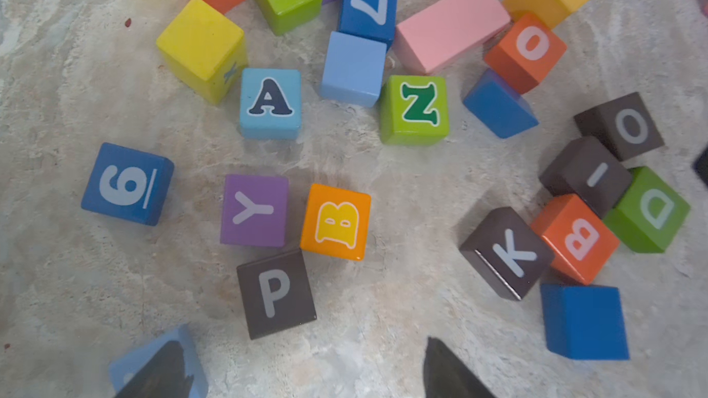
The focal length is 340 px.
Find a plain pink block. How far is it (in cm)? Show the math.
Location: (465, 19)
Endpoints: (433, 3), (463, 53)
Size in pixels = sqrt((463 - 433)^2 + (53 - 3)^2) = 58 px
True size: about 2.9 cm
Distance = focal length * true size / size in pixels = 340 * 2.9 / 58 = 17.0 cm
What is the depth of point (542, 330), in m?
0.165
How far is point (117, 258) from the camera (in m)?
0.156
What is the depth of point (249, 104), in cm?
15.6
